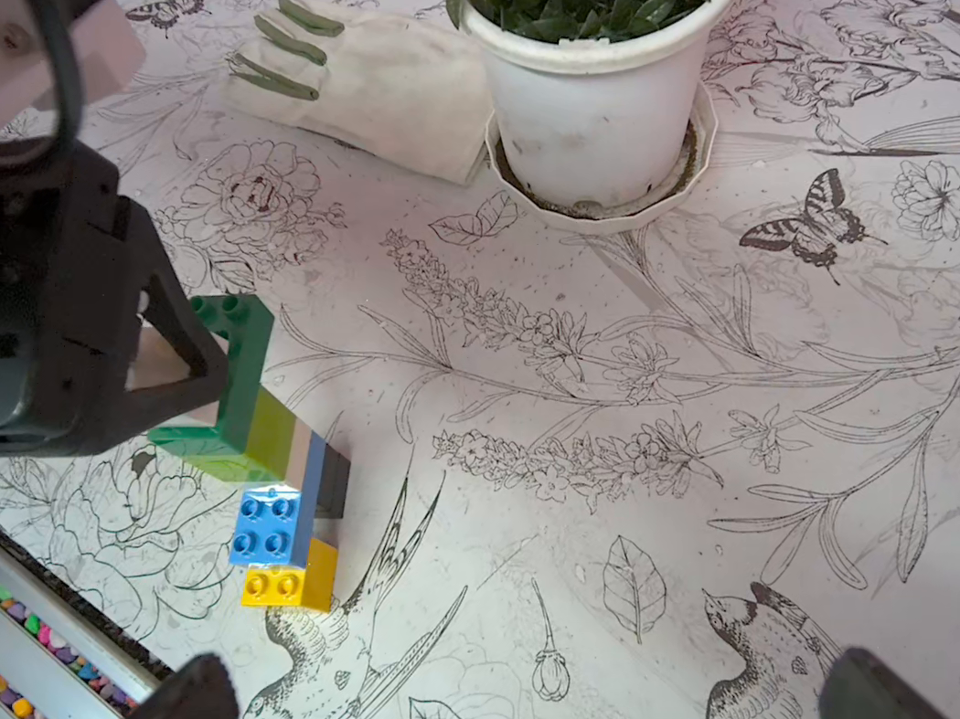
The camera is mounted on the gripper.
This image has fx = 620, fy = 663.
How far must I translate sideways so my jaws align with the round white plastic plant pot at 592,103? Use a full sentence.
Answer: I need to move sideways to line up with the round white plastic plant pot, and the move is 3.5 cm right.
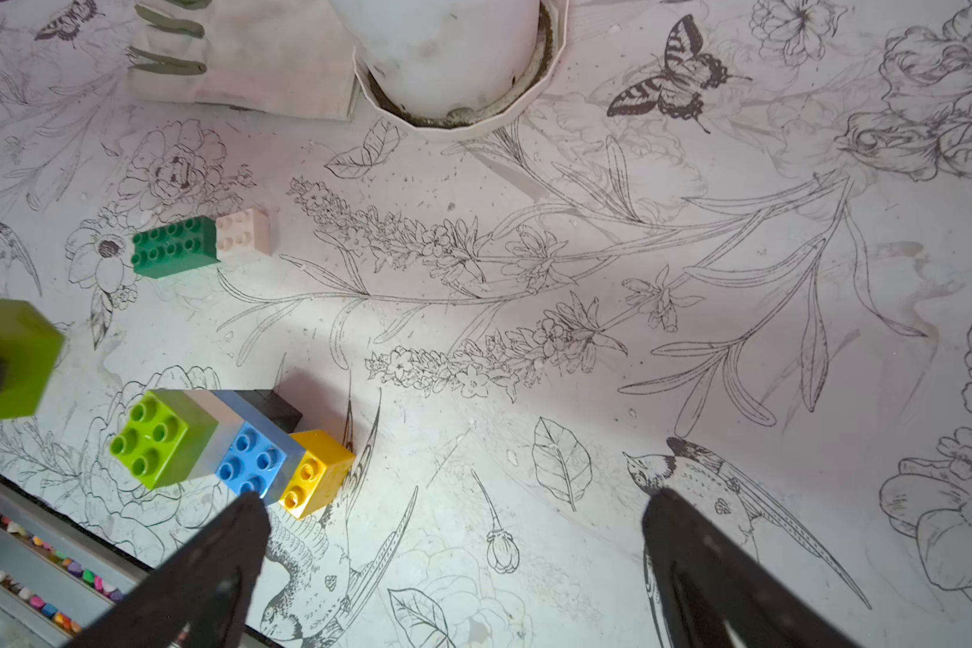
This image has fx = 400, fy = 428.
How far must I translate sideways so my jaws align with the white brick at 244,227? Use a full sentence.
Answer: I need to move sideways to line up with the white brick at 244,227, and the move is 16.1 cm left.
